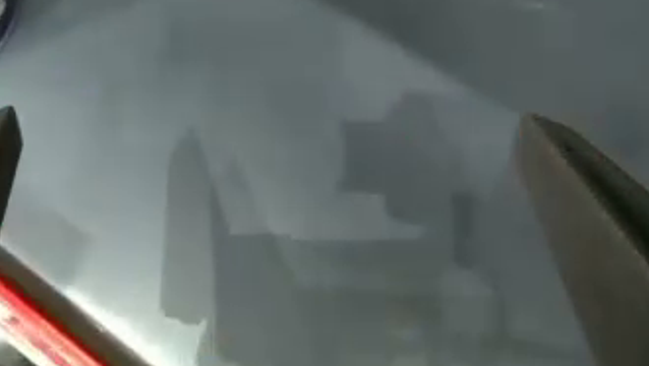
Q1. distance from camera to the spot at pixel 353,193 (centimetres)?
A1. 23.8

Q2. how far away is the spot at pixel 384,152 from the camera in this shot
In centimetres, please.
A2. 24.4

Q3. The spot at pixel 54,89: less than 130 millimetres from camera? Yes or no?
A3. No

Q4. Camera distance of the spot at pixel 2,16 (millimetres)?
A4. 229

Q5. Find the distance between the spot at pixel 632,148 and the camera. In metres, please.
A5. 0.254

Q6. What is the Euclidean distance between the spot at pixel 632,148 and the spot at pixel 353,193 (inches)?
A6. 4.1

